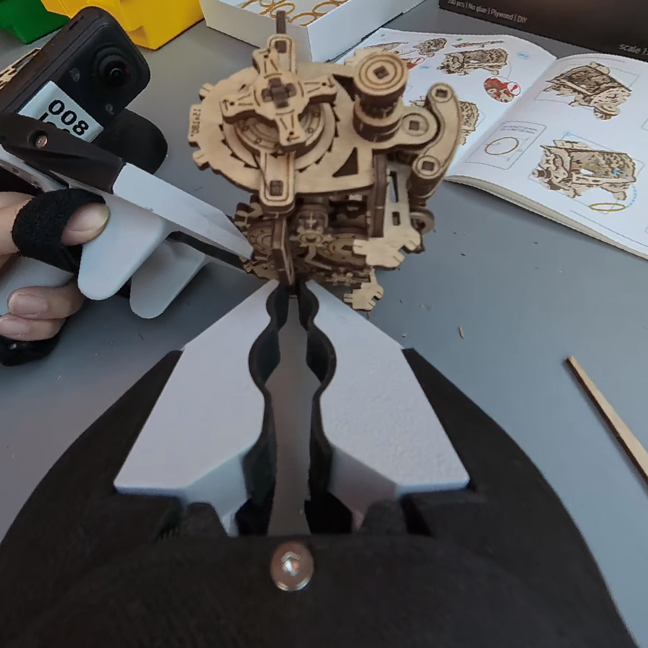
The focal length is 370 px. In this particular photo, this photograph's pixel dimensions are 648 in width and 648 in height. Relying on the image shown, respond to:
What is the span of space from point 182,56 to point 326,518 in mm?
440

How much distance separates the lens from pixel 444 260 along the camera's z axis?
19.5 centimetres

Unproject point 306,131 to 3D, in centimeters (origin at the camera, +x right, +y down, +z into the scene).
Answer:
(-0.5, -4.5, 8.4)

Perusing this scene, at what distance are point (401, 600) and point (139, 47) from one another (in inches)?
20.93

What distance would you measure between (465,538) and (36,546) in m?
0.066

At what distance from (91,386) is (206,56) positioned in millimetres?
348

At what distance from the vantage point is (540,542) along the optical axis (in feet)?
0.198

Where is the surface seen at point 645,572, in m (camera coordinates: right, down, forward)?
(0.100, 0.078, 0.127)

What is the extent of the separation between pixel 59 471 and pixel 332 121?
9.4cm

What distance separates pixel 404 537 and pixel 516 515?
0.069 ft

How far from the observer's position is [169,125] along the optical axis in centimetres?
29.8

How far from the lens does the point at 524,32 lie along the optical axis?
0.947 ft

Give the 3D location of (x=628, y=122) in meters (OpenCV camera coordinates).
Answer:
(0.170, -0.115, 0.217)

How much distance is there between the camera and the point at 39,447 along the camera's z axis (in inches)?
6.76

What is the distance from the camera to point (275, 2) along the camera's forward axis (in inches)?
15.20

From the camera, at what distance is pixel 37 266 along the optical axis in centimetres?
17.2

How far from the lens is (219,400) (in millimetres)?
80

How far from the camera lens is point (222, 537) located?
5.4cm
